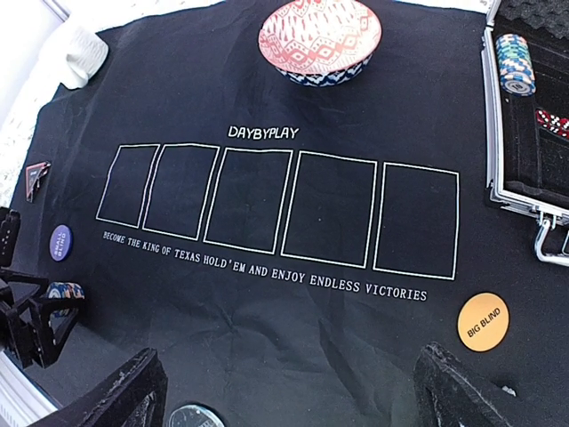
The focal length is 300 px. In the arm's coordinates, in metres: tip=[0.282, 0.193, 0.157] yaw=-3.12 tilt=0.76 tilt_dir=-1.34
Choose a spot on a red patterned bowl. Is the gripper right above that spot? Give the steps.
Red patterned bowl: at (321, 42)
Spot straight below the gripper: (325, 329)
Gap right in the image ≈ 0.017 m
Gap up in the image ≈ 0.289 m
Image right, in the arm's axes = (cos(yaw), sin(yaw)) = (cos(-3.12), sin(-3.12)) = (-1.000, -0.022)
Image up, in the arm's axes = (-sin(yaw), cos(yaw)) = (0.022, -1.000)
Move = gap right × image right + gap up × image up = 0.017 × (-1.000, -0.022) + 0.289 × (0.022, -1.000) = (-0.011, -0.289) m
Goal = tip + move = (0.282, 0.193) + (-0.011, -0.289) = (0.271, -0.096) m
Distance to move = √((-0.011)² + (-0.289)²) = 0.289 m
Lined up (within 0.02 m)? 0.289 ≥ 0.02, so no
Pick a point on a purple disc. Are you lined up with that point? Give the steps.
Purple disc: at (62, 237)
Spot straight below the gripper: (325, 329)
Gap right in the image ≈ -0.322 m
Gap up in the image ≈ 0.091 m
Image right, in the arm's axes = (cos(yaw), sin(yaw)) = (cos(-3.12), sin(-3.12)) = (-1.000, -0.022)
Image up, in the arm's axes = (-sin(yaw), cos(yaw)) = (0.022, -1.000)
Move = gap right × image right + gap up × image up = -0.322 × (-1.000, -0.022) + 0.091 × (0.022, -1.000) = (0.324, -0.084) m
Goal = tip + move = (0.282, 0.193) + (0.324, -0.084) = (0.606, 0.109) m
Distance to move = √(0.324² + (-0.084)²) = 0.335 m
Lined up (within 0.02 m)? 0.335 ≥ 0.02, so no
